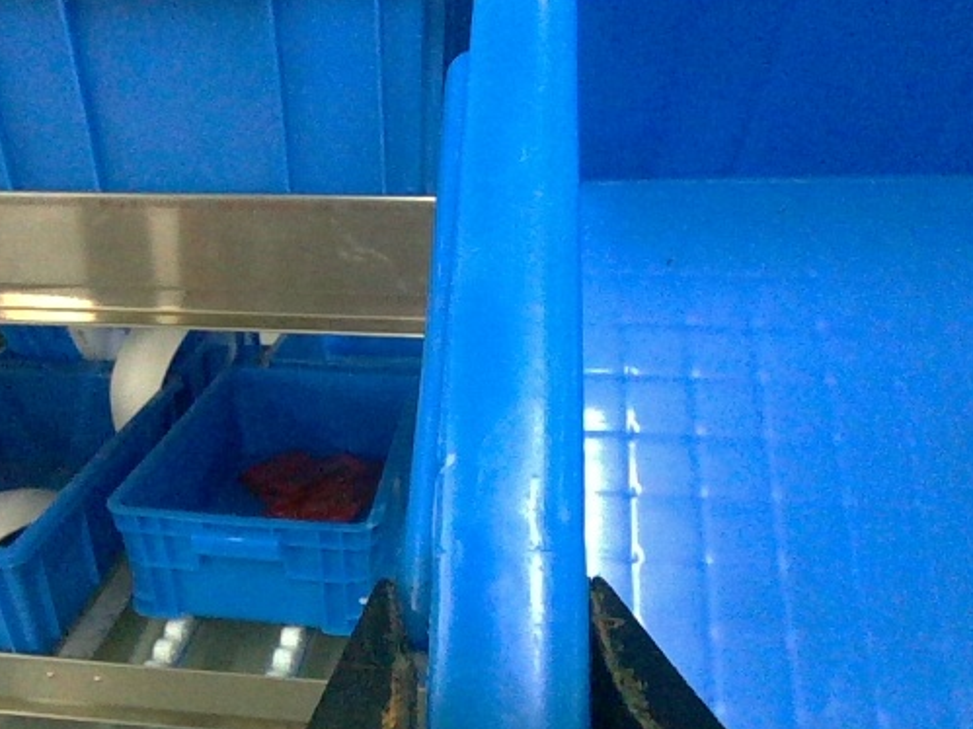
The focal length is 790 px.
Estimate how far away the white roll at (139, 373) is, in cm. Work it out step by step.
Physical size ≈ 7.5 cm
Endpoints: (118, 363), (160, 384)
Size in the image = √((160 − 118)² + (384 − 363)²) = 47 px
Depth = focal length × physical size / size in the image = 790 × 7.5 / 47 = 126.1 cm
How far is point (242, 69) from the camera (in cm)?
50.8
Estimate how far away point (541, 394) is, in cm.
9.1
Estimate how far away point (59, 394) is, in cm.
125.5
